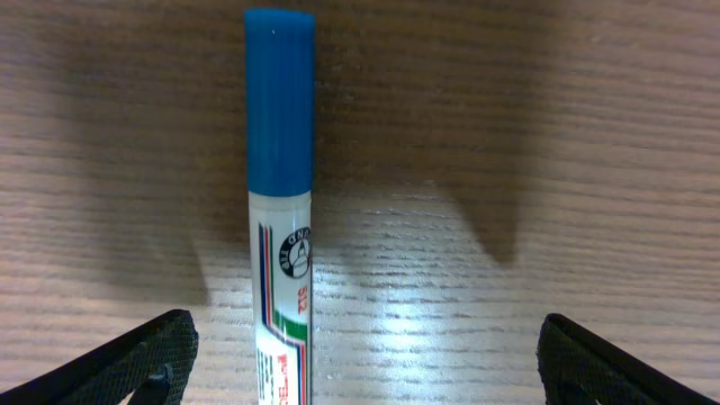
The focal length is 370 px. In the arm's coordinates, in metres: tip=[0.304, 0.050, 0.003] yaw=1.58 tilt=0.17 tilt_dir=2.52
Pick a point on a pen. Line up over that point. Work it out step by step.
Pen: at (278, 28)
Where the gripper would land: (353, 296)
Offset right in the image ≈ -0.016 m
Offset up in the image ≈ 0.072 m
Image right, in the arm's axes = (cos(yaw), sin(yaw)) = (cos(1.58), sin(1.58)) = (-0.009, 1.000)
Image up, in the arm's axes = (-sin(yaw), cos(yaw)) = (-1.000, -0.009)
Move = offset right × image right + offset up × image up = -0.016 × (-0.009, 1.000) + 0.072 × (-1.000, -0.009) = (-0.072, -0.017) m
New position = tip + move = (0.304, 0.050) + (-0.072, -0.017) = (0.232, 0.033) m
Distance to move = √((-0.072)² + (-0.017)²) = 0.074 m
Lined up to begin with (within 0.02 m)? 0.074 ≥ 0.02, so no
